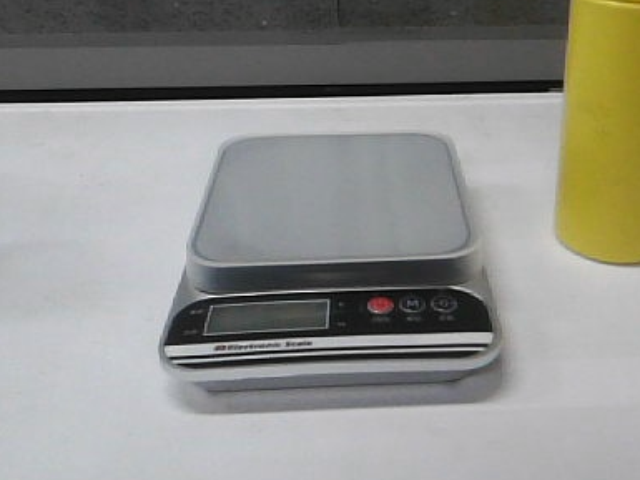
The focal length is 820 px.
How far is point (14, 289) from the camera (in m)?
0.419
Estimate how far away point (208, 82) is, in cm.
67.1
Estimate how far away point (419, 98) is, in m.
0.653
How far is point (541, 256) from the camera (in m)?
0.439
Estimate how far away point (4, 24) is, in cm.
63.7
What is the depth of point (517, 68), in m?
0.674
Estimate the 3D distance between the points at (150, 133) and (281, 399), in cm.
30.9
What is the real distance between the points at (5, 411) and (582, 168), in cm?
29.0
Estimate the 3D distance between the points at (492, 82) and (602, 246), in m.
0.268
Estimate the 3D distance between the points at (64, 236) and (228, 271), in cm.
14.2
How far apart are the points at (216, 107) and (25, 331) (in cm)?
28.7
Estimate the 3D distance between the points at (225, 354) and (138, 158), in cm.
25.4
